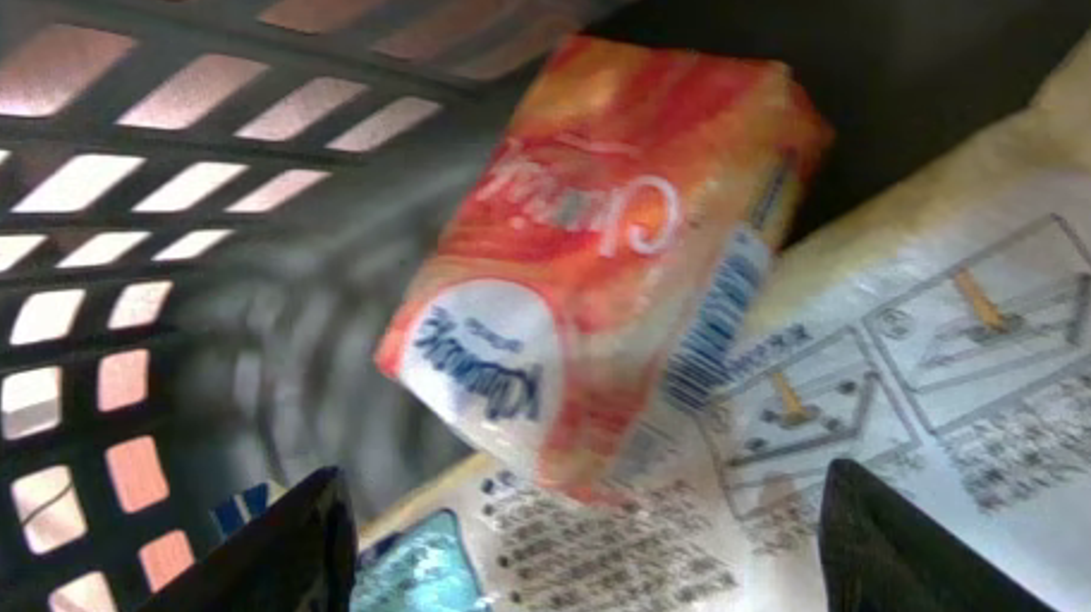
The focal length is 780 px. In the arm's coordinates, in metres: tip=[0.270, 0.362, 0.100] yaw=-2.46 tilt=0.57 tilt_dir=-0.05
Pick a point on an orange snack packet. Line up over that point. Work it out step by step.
Orange snack packet: pixel (582, 290)
Going straight down, the gripper lands at: (654, 443)
Gap right in the picture ~ -0.013 m
Gap up in the picture ~ 0.022 m
Picture right, in the arm's axes = (cos(yaw), sin(yaw)) = (cos(-2.46), sin(-2.46)) = (-0.777, -0.630)
Picture up, in the arm's axes = (-sin(yaw), cos(yaw)) = (0.630, -0.777)
Move = gap right * picture right + gap up * picture up = -0.013 * (-0.777, -0.630) + 0.022 * (0.630, -0.777) = (0.024, -0.009) m
Target = tip + move = (0.270, 0.362) + (0.024, -0.009) = (0.294, 0.353) m
Distance to move = sqrt(0.024**2 + (-0.009)**2) = 0.026 m
Lined up to begin with (within 0.02 m)? 0.026 >= 0.02, so no
